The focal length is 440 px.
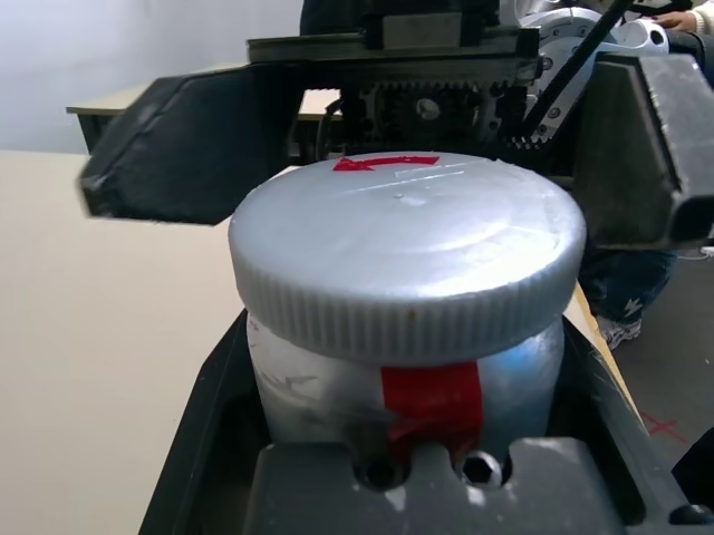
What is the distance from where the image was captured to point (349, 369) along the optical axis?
0.07 m

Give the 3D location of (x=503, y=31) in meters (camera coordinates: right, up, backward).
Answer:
(0.039, 0.065, -0.118)

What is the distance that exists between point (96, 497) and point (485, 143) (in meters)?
0.25

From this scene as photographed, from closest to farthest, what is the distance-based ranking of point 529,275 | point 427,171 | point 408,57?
point 529,275, point 427,171, point 408,57

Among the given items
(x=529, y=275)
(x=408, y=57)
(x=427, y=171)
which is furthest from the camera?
(x=408, y=57)

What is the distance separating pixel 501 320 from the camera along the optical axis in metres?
0.06

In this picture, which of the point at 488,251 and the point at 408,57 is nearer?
the point at 488,251

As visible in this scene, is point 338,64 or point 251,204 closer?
point 251,204

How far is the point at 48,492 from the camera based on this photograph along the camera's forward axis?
0.23 metres

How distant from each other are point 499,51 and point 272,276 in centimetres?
9.7

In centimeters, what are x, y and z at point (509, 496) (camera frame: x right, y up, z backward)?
(1.9, -2.9, -5.6)

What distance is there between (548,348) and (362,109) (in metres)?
0.10

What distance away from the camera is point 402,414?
6.8 cm

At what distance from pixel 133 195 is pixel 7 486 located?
0.24 metres

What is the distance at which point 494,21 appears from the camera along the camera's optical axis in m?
0.12

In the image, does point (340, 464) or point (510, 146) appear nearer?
point (340, 464)

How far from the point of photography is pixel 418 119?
140mm

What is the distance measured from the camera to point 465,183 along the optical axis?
0.277 ft

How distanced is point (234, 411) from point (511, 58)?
4.49 inches

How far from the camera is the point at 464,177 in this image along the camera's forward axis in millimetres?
86

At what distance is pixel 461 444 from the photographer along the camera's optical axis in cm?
7.0

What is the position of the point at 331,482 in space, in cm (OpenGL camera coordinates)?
(-0.4, -2.9, -5.9)

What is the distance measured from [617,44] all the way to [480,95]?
113 mm
